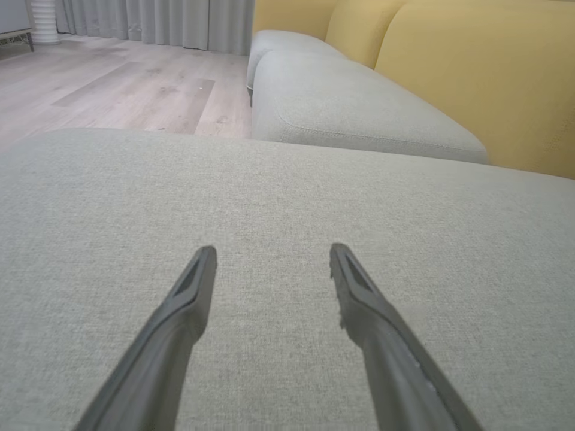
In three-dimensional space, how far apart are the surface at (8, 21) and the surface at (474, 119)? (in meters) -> Roughly 3.033 meters.
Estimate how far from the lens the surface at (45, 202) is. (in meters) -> Roughly 0.247 meters.
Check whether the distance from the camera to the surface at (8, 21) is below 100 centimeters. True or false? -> False.
